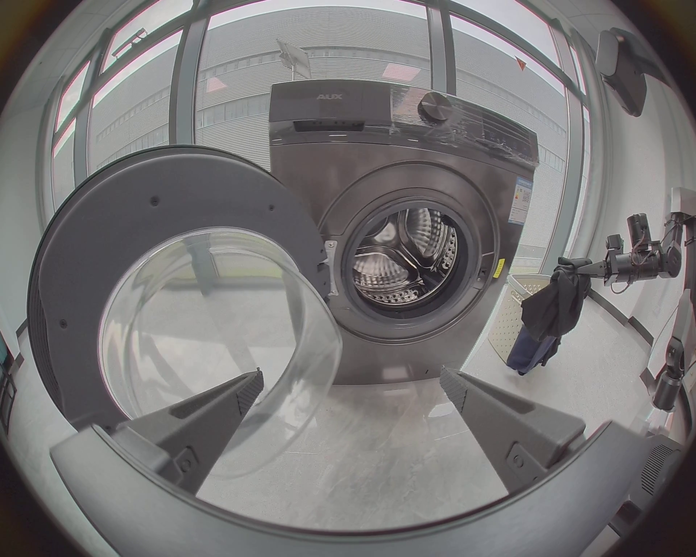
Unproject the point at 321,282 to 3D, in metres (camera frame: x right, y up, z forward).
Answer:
(-0.047, -0.007, 0.346)

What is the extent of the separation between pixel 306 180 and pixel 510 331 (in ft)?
3.074

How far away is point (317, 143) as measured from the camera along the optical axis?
27.8 centimetres

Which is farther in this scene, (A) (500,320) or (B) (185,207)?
(A) (500,320)

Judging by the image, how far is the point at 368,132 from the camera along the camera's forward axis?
0.884ft

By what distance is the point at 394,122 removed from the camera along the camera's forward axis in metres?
0.254

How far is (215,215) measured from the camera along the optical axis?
0.156 meters

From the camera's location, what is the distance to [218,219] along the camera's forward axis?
16.1 centimetres

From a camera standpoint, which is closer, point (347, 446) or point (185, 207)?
point (185, 207)

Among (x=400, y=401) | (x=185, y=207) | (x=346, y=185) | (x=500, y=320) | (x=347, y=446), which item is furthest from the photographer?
(x=500, y=320)

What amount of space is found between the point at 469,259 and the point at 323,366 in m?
0.394

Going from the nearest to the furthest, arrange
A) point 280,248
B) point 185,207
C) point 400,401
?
point 185,207, point 280,248, point 400,401

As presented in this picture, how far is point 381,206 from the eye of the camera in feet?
1.111

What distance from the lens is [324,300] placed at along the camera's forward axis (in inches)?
14.66

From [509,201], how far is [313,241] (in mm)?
438

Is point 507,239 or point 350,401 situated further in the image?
point 350,401

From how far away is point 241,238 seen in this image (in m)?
0.188

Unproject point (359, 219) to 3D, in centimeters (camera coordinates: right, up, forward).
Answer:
(2.5, 11.5, 35.6)

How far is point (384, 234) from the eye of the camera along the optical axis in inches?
25.96

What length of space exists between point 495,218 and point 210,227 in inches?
20.26

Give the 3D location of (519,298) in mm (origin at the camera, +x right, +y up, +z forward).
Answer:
(698, -83, 592)

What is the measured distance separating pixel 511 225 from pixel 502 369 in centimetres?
67.4

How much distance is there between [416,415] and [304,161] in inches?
30.15
